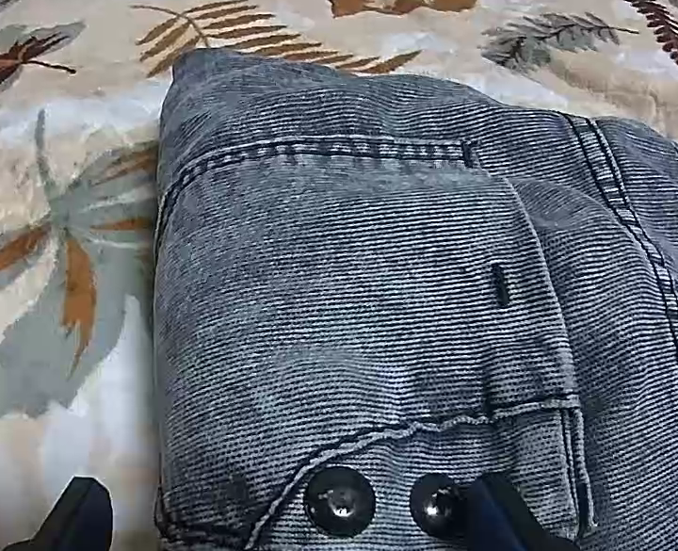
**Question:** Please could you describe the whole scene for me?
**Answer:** A grey garment with fine stripes and dark seams lies on a light fabric printed with leaves in brown, orange and grey-green. Two round, dark metallic fasteners show near the bottom of the view. The dark tips of a gripper reach in from the lower edge.

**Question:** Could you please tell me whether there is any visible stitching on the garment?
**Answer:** Yes, there are visible lines of dark stitching on the garment.

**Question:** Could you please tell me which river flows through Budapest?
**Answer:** The Danube

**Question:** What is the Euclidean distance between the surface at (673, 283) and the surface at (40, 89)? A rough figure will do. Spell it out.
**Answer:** Twenty-nine centimetres

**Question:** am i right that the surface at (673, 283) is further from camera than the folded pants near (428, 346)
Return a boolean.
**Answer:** True

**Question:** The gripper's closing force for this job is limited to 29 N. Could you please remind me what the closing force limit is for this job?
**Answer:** The closing force limit for this job is 29 N.

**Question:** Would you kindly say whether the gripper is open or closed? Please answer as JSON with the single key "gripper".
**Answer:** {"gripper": "open"}

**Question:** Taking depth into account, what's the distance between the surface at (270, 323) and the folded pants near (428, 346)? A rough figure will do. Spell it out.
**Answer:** Three centimetres

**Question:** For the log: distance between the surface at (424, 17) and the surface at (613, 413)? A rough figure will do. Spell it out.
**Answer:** Thirty-three centimetres

